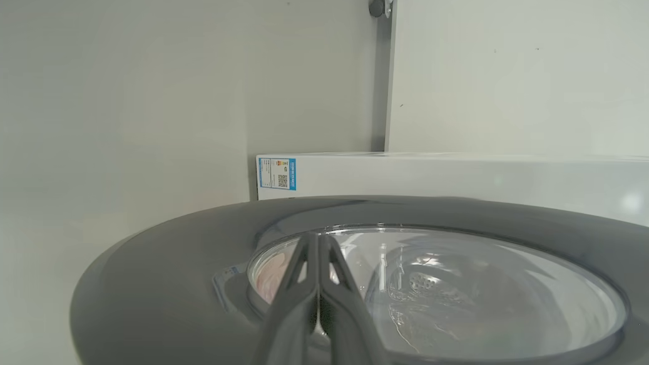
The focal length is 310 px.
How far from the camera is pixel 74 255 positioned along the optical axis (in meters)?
0.40

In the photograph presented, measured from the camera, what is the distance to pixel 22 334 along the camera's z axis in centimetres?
34.1

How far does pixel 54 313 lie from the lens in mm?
372

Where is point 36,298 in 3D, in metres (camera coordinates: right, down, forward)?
(-0.364, 0.145, 0.359)

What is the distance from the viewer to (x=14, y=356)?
331 millimetres

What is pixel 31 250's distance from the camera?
14.25 inches

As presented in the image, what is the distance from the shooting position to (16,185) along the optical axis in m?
0.36

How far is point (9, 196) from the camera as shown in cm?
35.0

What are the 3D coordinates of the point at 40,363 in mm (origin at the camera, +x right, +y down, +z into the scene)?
(-363, 228, 351)

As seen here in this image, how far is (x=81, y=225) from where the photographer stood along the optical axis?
0.41 meters

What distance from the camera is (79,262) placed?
404 mm
